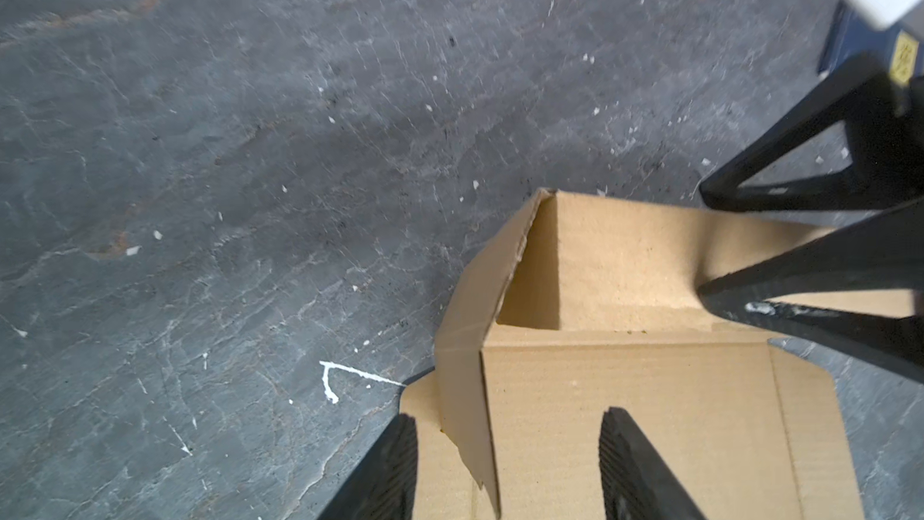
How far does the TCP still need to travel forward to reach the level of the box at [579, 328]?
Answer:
0.042m
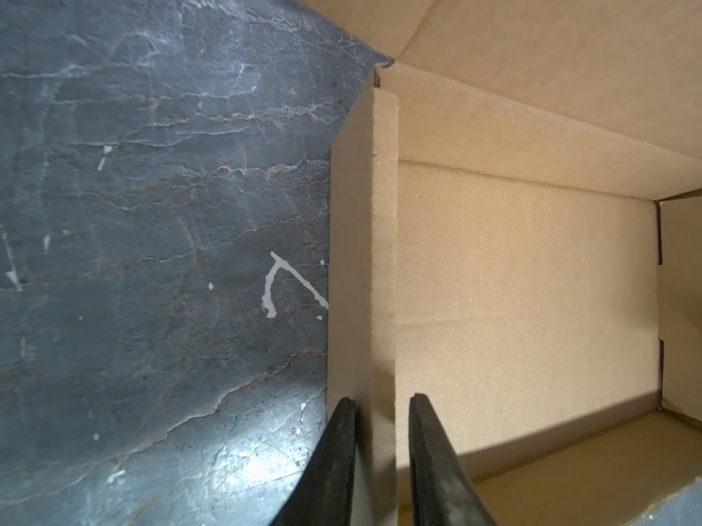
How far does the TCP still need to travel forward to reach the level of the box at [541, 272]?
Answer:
0.095m
